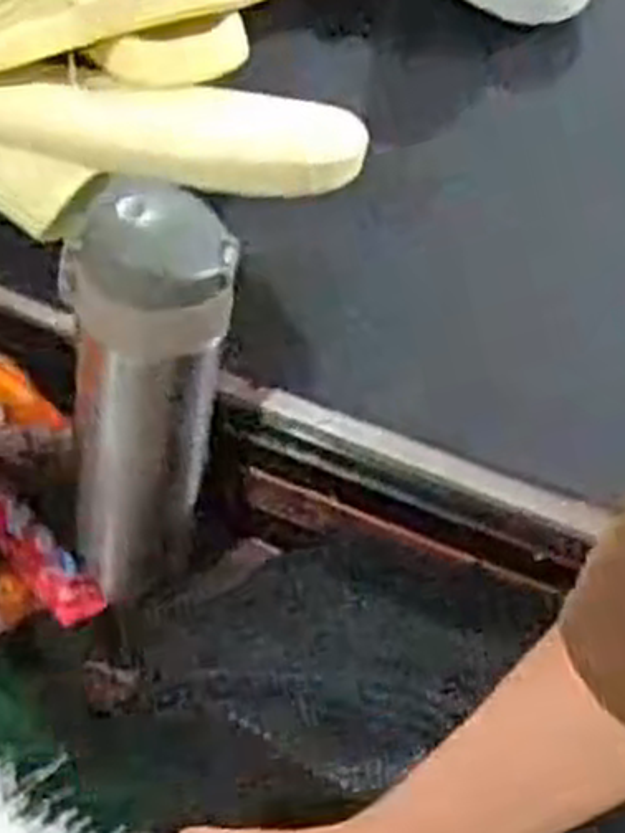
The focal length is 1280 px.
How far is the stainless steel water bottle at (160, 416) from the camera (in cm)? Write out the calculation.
Edge pixels: (163, 185), (111, 605)
Real size ≈ 19.5 cm
Apparent size = √((163 − 111)² + (605 − 185)²) = 423 px
Depth = focal length × real size / apparent size = 1280 × 19.5 / 423 = 59.0 cm
